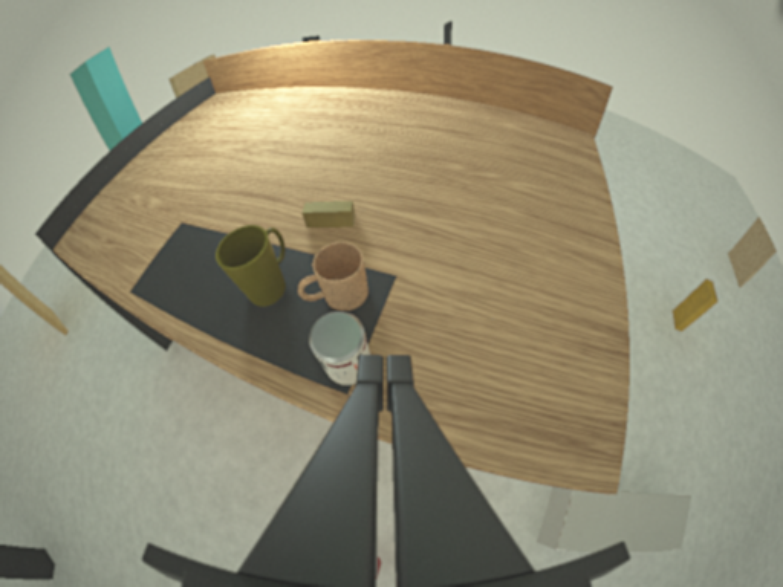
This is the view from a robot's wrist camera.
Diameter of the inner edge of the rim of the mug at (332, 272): 7.7 cm
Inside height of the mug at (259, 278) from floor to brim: 12.6 cm
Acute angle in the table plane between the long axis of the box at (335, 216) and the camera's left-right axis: 3 deg
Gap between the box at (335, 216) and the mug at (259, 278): 9.2 cm
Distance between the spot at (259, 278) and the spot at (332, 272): 13.8 cm
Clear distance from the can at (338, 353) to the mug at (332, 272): 6.2 cm
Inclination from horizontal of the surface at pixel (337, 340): 0 deg
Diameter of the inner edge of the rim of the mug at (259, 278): 8.9 cm
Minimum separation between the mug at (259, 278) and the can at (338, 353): 14.4 cm
